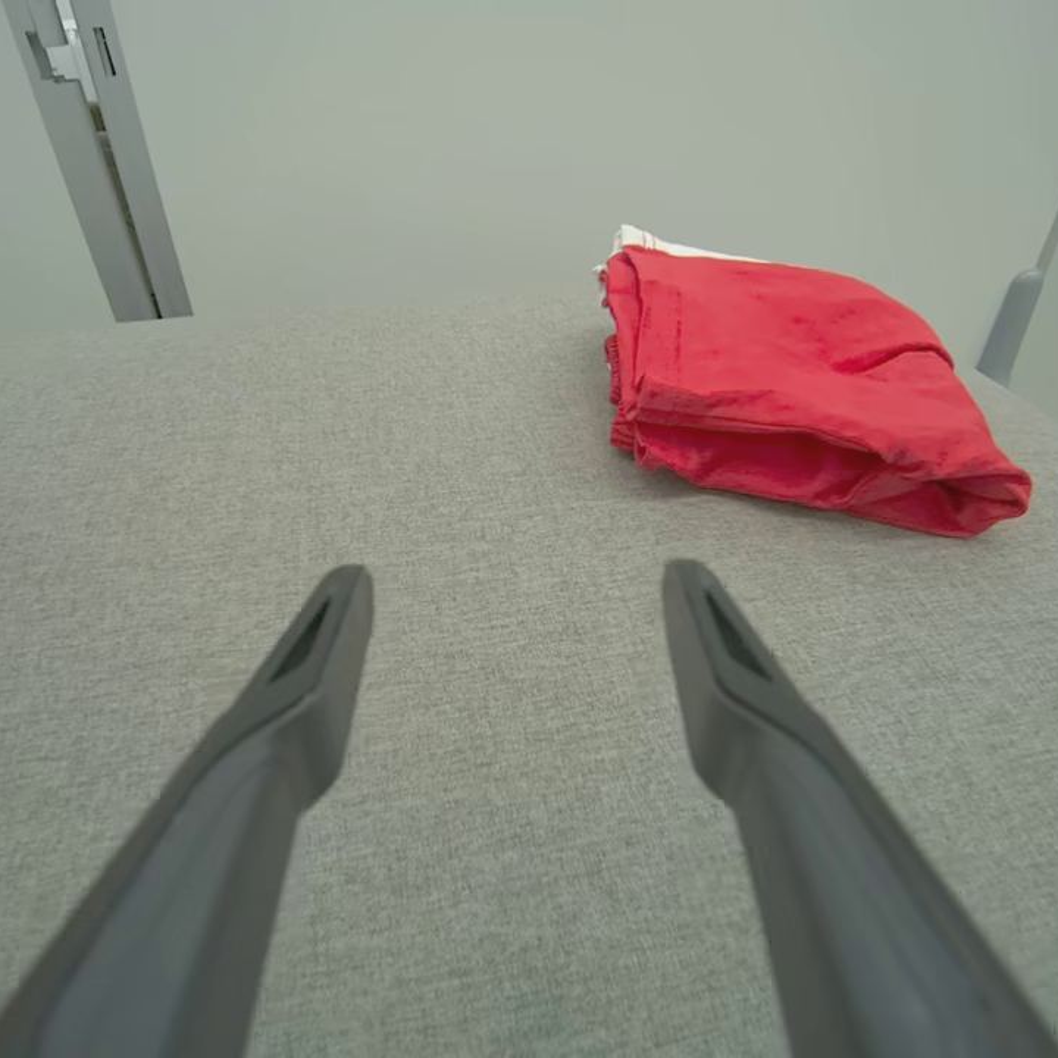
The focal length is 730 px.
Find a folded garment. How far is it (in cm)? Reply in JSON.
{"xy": [800, 382], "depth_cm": 27.1}
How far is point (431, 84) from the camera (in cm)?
64.5
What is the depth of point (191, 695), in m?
0.206
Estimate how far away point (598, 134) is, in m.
0.693
